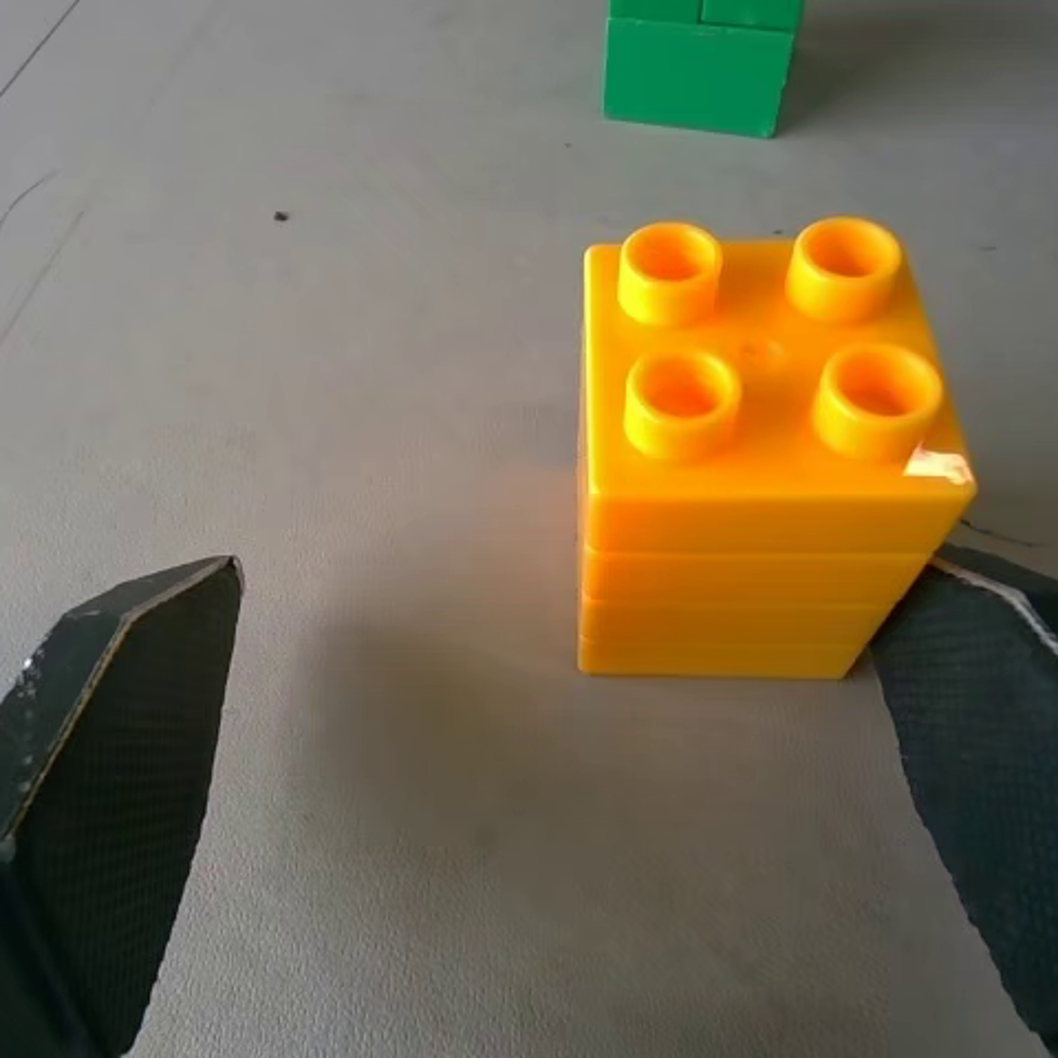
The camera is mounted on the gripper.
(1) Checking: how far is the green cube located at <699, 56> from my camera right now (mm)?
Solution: 142 mm
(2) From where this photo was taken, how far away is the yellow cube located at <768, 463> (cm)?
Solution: 7 cm
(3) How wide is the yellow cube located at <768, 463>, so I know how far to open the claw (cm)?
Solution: 3 cm
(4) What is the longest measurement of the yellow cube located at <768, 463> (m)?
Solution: 0.05 m
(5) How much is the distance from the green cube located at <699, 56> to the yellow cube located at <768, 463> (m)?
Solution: 0.10 m
